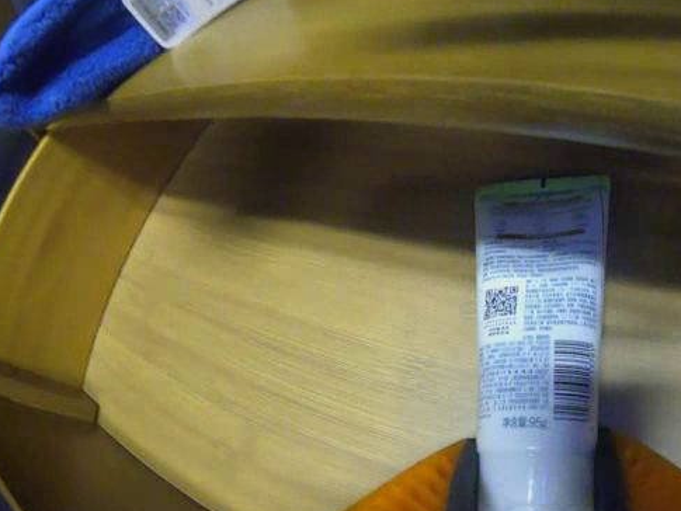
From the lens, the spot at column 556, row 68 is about 6 cm away.
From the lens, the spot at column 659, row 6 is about 7 cm away.
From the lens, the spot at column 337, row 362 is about 19 cm away.
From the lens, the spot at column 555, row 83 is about 6 cm away.
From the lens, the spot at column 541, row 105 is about 7 cm away.
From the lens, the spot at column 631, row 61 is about 6 cm away.
